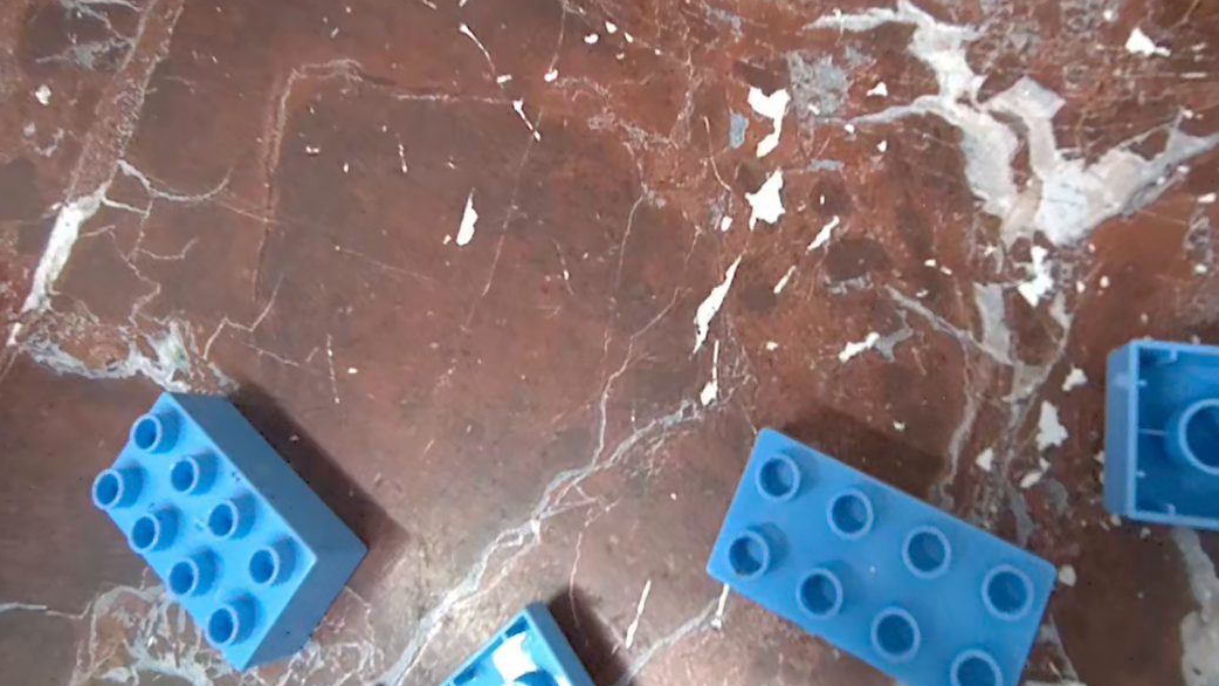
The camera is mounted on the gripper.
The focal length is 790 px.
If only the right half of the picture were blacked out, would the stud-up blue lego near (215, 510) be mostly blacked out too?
No.
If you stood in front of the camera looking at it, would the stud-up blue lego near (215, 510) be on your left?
No.
